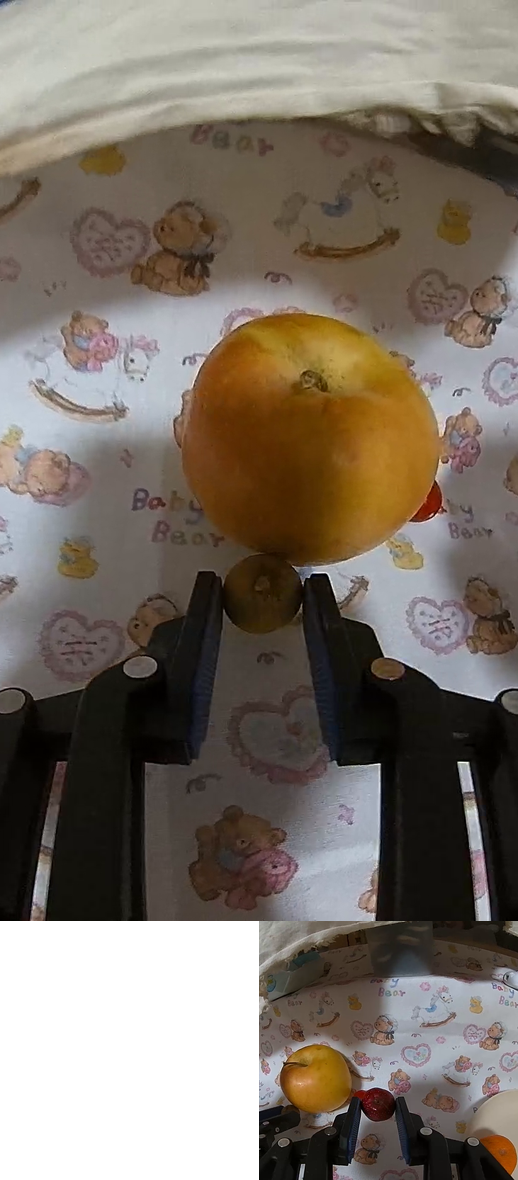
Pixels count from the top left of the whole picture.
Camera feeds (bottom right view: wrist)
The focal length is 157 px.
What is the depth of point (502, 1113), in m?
0.14
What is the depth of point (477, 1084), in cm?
18.1
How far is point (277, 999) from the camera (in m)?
0.19
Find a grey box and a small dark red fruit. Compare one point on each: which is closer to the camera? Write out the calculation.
Grey box: pixel (401, 949), depth ≈ 13.6 cm
Small dark red fruit: pixel (378, 1104), depth ≈ 11.4 cm
Comparison: 11.4 < 13.6
Closer to the camera: small dark red fruit
